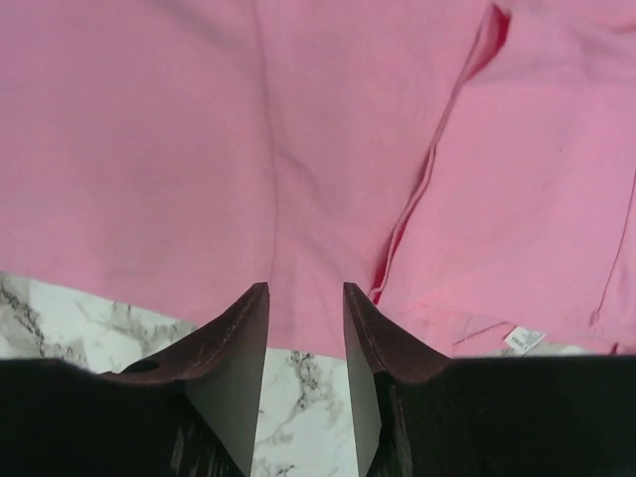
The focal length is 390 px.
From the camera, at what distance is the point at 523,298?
0.281 m

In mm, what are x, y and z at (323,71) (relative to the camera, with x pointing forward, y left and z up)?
(190, -1, 83)

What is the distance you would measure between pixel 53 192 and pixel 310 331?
0.163m

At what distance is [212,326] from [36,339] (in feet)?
0.598

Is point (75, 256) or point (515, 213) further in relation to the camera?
point (515, 213)

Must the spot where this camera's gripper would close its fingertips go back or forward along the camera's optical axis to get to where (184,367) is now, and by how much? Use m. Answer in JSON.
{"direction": "back", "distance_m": 0.075}

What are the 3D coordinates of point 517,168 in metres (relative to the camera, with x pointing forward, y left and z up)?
(0.234, -0.119, 0.044)

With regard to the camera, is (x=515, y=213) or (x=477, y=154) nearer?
(x=477, y=154)

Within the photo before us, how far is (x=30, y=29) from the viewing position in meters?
0.160

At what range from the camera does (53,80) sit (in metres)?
0.169

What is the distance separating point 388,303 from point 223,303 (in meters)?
0.105

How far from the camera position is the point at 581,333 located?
1.024ft

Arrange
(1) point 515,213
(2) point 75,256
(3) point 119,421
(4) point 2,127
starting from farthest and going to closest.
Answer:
(1) point 515,213, (2) point 75,256, (4) point 2,127, (3) point 119,421

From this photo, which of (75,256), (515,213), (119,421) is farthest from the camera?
(515,213)

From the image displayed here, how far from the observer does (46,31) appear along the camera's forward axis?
16.2cm

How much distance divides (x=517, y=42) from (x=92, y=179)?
22.6 cm

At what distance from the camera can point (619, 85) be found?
224mm

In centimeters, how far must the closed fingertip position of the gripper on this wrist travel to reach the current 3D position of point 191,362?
7.5

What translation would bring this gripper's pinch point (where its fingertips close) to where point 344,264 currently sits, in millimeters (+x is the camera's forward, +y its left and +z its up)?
(90, -20, 5)

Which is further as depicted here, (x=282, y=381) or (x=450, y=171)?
(x=282, y=381)

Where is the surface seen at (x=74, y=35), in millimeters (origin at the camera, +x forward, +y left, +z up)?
(164, 105, 87)

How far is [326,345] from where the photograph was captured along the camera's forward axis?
26.2cm

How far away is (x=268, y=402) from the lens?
0.275 meters

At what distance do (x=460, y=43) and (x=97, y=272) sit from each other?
226 mm

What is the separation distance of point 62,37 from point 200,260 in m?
0.120

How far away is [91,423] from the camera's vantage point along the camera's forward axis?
40 mm

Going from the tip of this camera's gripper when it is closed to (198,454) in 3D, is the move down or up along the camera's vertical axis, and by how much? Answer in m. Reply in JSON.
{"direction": "down", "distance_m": 0.017}
